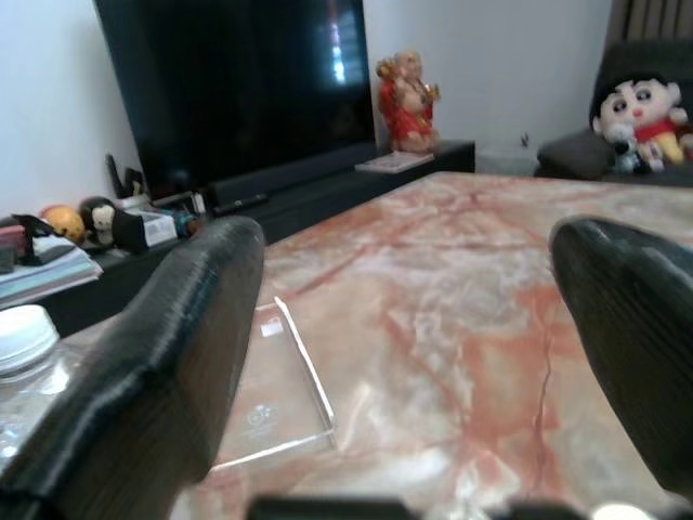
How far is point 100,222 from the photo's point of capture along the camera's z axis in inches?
52.09

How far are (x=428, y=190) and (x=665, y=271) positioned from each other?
30.09 inches

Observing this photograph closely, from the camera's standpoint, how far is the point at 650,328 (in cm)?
6.8

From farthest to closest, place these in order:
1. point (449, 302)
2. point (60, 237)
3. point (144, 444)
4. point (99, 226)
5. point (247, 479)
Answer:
point (99, 226) → point (60, 237) → point (449, 302) → point (247, 479) → point (144, 444)

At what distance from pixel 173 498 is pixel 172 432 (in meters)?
0.013

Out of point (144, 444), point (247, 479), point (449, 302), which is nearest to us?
point (144, 444)

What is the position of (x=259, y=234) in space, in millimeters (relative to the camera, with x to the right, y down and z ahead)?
(-18, -5, 99)

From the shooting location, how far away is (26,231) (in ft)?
3.408

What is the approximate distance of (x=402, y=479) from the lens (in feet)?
0.822

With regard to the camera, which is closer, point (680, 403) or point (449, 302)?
point (680, 403)

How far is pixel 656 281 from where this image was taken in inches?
2.62

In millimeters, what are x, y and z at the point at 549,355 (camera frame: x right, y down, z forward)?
(162, 77, 334)

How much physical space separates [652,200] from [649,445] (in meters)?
0.684

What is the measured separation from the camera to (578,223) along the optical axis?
0.299ft

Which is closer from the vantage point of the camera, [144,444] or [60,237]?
[144,444]

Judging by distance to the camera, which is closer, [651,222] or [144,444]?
[144,444]

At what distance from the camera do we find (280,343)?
0.392m

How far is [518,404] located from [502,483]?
0.212ft

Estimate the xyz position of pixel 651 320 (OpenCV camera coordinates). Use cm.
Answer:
(4.9, 1.0, 6.7)

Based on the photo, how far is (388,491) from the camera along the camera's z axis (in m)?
0.245

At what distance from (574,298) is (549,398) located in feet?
0.784

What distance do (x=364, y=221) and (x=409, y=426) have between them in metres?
0.430

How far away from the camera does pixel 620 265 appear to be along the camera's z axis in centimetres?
7.4
